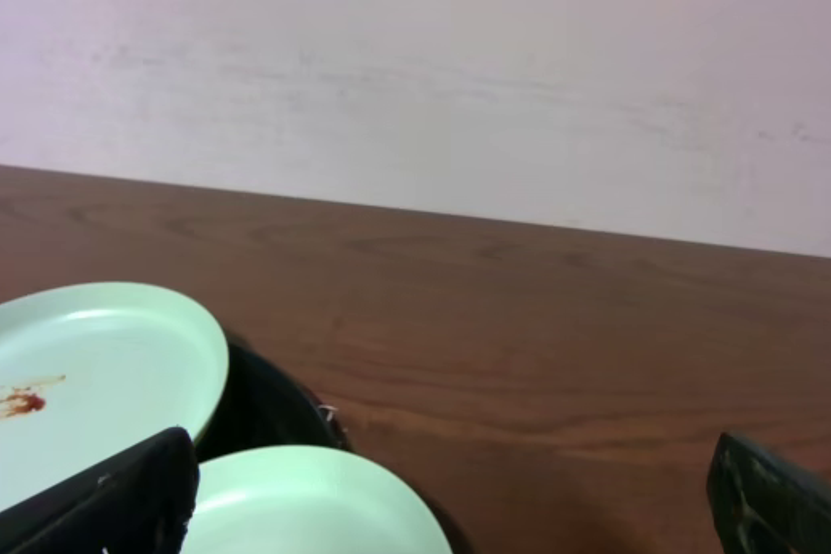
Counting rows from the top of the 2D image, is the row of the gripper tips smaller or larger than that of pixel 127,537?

Smaller.

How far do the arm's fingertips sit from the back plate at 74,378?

0.309 metres.

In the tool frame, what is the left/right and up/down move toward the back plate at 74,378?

Left 0.224 metres, down 0.107 metres.

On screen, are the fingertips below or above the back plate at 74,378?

Below.

